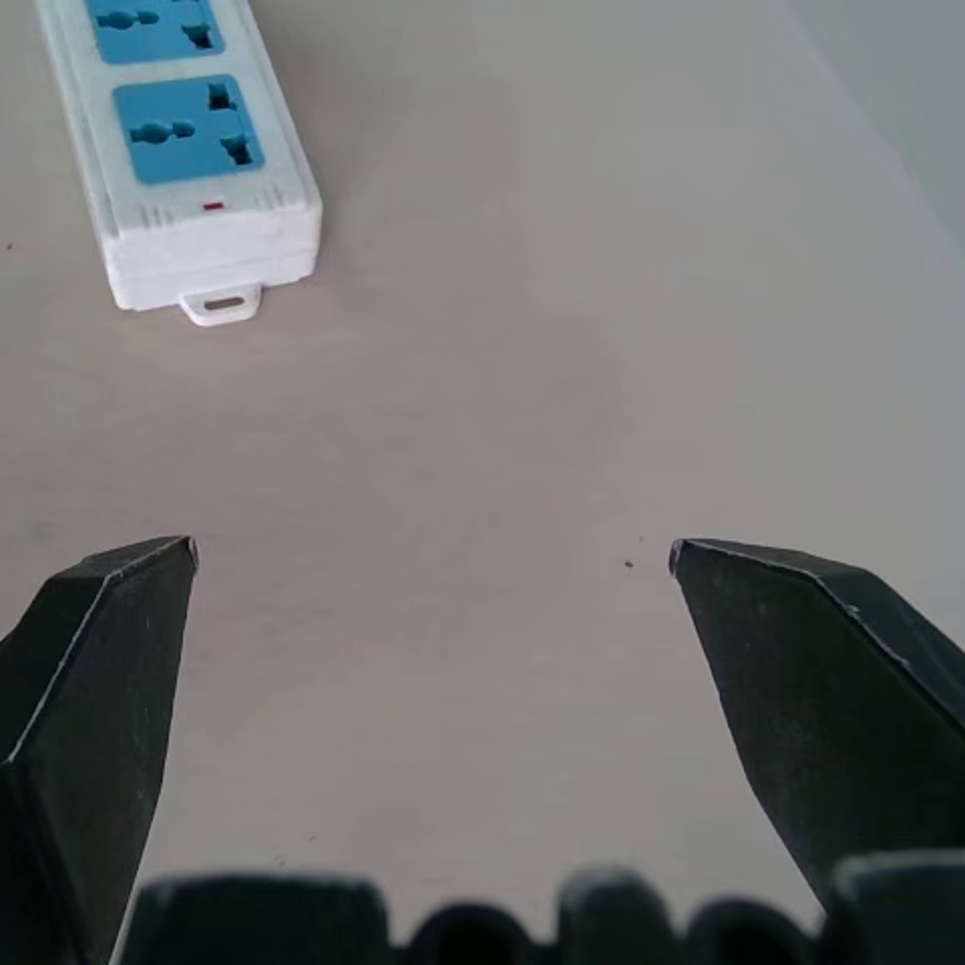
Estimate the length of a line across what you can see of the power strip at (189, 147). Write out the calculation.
Physical size ≈ 5.7 cm
Edges: (83, 175), (293, 120)
Size in pixels = √((293 - 83)² + (175 - 120)²) = 217 px
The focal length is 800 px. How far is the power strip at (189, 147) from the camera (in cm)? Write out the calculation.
Depth = focal length × physical size / size in pixels = 800 × 5.7 / 217 = 21.0 cm
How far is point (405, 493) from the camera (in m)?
0.23
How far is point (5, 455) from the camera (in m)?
0.21
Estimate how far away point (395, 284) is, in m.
0.25
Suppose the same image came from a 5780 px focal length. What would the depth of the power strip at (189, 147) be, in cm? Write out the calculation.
Depth = focal length × physical size / size in pixels = 5780 × 5.7 / 217 = 151.8 cm
